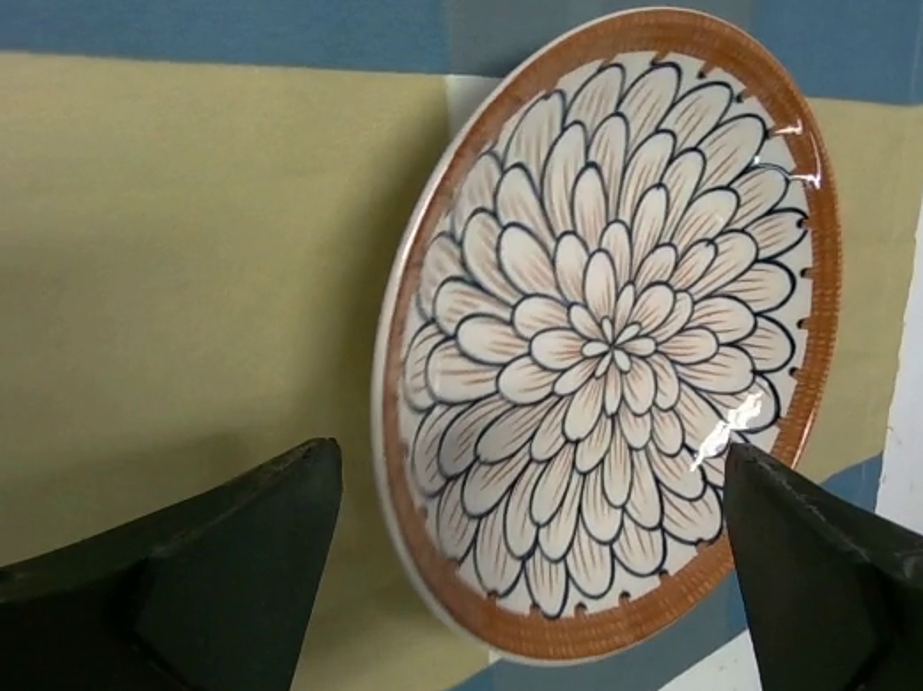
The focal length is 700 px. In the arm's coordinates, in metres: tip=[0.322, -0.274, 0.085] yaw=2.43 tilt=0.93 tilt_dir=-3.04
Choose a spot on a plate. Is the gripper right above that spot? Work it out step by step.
Plate: pixel (612, 293)
Spot straight below the gripper: (414, 407)
Offset right in the image ≈ 0.085 m
Offset up in the image ≈ 0.021 m
Image right, in the arm's axes = (cos(yaw), sin(yaw)) = (cos(2.43), sin(2.43)) = (-0.757, 0.653)
Image up, in the arm's axes = (-sin(yaw), cos(yaw)) = (-0.653, -0.757)
Move = offset right × image right + offset up × image up = 0.085 × (-0.757, 0.653) + 0.021 × (-0.653, -0.757) = (-0.078, 0.040) m
Target = tip + move = (0.322, -0.274) + (-0.078, 0.040) = (0.244, -0.234) m
Length of the move = √((-0.078)² + 0.040²) = 0.088 m
Lined up (within 0.02 m)? 0.088 ≥ 0.02, so no
